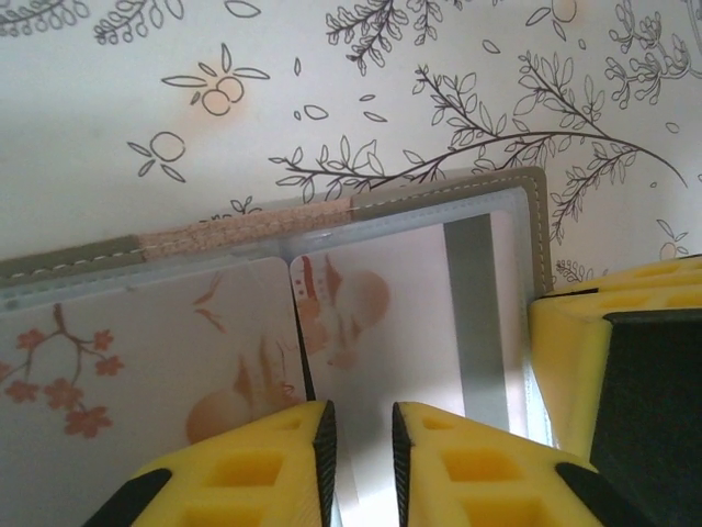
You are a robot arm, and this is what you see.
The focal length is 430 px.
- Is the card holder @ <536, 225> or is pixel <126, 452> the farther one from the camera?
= card holder @ <536, 225>
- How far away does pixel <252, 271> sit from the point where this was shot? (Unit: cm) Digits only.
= 8.3
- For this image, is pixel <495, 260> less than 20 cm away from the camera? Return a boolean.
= true
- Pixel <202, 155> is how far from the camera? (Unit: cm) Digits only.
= 8.4
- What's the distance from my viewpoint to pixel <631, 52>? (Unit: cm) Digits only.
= 12.7
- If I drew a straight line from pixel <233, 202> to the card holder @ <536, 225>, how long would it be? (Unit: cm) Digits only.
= 8.1
